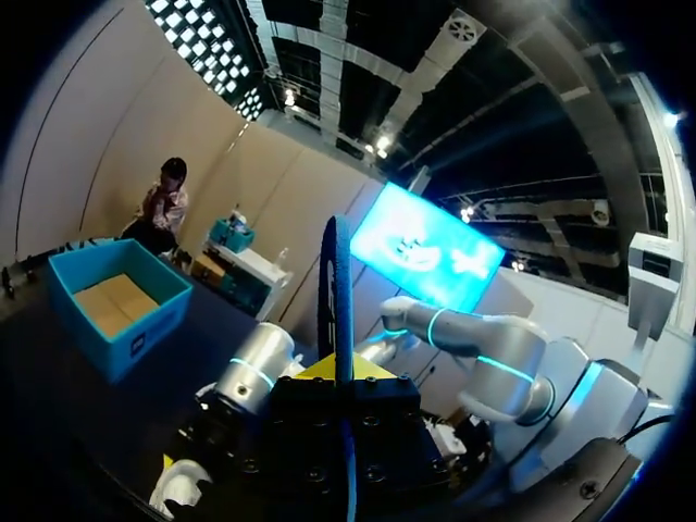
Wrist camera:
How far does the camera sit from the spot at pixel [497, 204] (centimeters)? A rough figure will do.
I'd estimate 586cm.
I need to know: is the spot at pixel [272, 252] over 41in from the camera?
Yes.
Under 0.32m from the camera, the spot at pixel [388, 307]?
No.
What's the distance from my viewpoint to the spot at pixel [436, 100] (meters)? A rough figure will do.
I'd say 4.03m.
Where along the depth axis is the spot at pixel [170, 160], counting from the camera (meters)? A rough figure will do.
Roughly 1.07m from the viewpoint.
